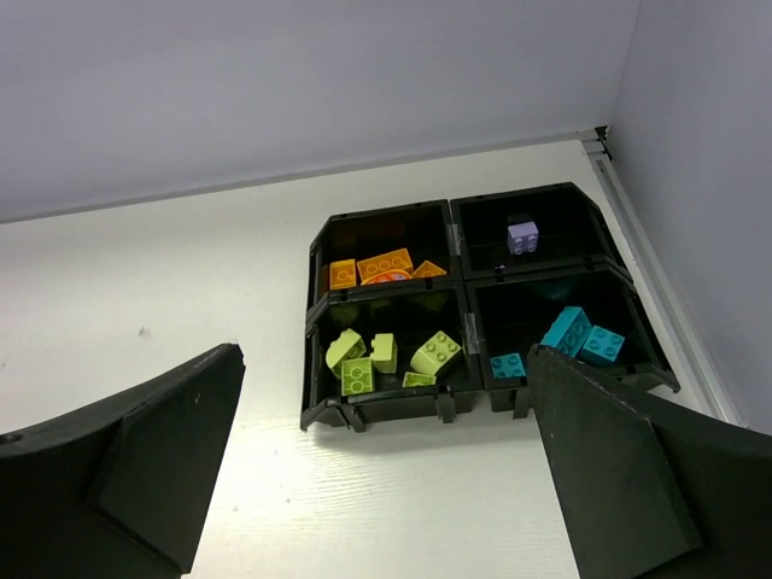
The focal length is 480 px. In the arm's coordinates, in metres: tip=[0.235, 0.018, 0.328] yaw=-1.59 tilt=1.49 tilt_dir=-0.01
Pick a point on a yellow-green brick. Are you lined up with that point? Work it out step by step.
Yellow-green brick: at (440, 350)
Where the gripper would land, going straight down: (444, 534)
Gap right in the image ≈ 0.011 m
Gap up in the image ≈ 0.170 m
Image right, in the arm's axes = (cos(yaw), sin(yaw)) = (cos(-1.59), sin(-1.59)) = (-0.019, -1.000)
Image up, in the arm's axes = (-sin(yaw), cos(yaw)) = (1.000, -0.019)
Move = gap right × image right + gap up × image up = 0.011 × (-0.019, -1.000) + 0.170 × (1.000, -0.019) = (0.170, -0.014) m
Target = tip + move = (0.235, 0.018) + (0.170, -0.014) = (0.405, 0.004) m
Length of the move = √(0.170² + (-0.014)²) = 0.171 m
Lined up (within 0.02 m)? 0.171 ≥ 0.02, so no
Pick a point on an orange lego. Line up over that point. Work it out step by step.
Orange lego: at (395, 259)
Where the gripper would land, going straight down: (444, 534)
Gap right in the image ≈ -0.036 m
Gap up in the image ≈ 0.298 m
Image right, in the arm's axes = (cos(yaw), sin(yaw)) = (cos(-1.59), sin(-1.59)) = (-0.019, -1.000)
Image up, in the arm's axes = (-sin(yaw), cos(yaw)) = (1.000, -0.019)
Move = gap right × image right + gap up × image up = -0.036 × (-0.019, -1.000) + 0.298 × (1.000, -0.019) = (0.299, 0.030) m
Target = tip + move = (0.235, 0.018) + (0.299, 0.030) = (0.534, 0.048) m
Length of the move = √(0.299² + 0.030²) = 0.301 m
Already lined up (within 0.02 m)? 0.301 ≥ 0.02, so no
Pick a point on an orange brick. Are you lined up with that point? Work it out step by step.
Orange brick: at (427, 265)
Where the gripper would land, going straight down: (444, 534)
Gap right in the image ≈ 0.004 m
Gap up in the image ≈ 0.286 m
Image right, in the arm's axes = (cos(yaw), sin(yaw)) = (cos(-1.59), sin(-1.59)) = (-0.019, -1.000)
Image up, in the arm's axes = (-sin(yaw), cos(yaw)) = (1.000, -0.019)
Move = gap right × image right + gap up × image up = 0.004 × (-0.019, -1.000) + 0.286 × (1.000, -0.019) = (0.286, -0.009) m
Target = tip + move = (0.235, 0.018) + (0.286, -0.009) = (0.521, 0.009) m
Length of the move = √(0.286² + (-0.009)²) = 0.286 m
Lined up (within 0.02 m)? 0.286 ≥ 0.02, so no
